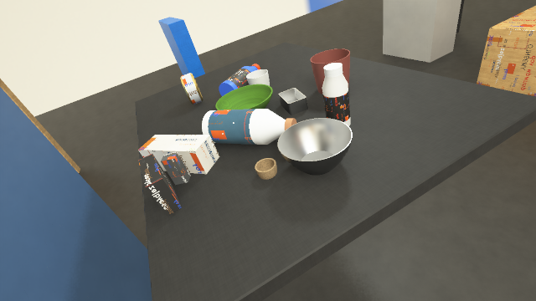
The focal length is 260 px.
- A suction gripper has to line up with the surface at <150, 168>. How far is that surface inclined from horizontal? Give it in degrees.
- Roughly 0 degrees.
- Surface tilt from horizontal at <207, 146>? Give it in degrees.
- Roughly 90 degrees.
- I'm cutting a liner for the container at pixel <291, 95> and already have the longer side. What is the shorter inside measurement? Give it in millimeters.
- Roughly 40 mm.
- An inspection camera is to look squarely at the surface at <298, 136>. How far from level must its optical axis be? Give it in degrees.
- Roughly 26 degrees.
